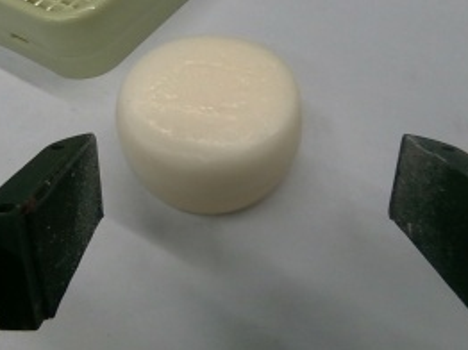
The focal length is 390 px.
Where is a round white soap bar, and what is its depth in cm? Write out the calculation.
Location: (209, 108)
Endpoints: (118, 125), (299, 125)
Apparent span = 299 − 118 = 181 px
Physical span ≈ 5.9 cm
Distance = focal length × physical span ÷ apparent span = 390 × 5.9 ÷ 181 = 12.7 cm
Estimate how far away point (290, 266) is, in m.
0.13
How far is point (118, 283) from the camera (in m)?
0.13
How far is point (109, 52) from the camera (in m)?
0.19
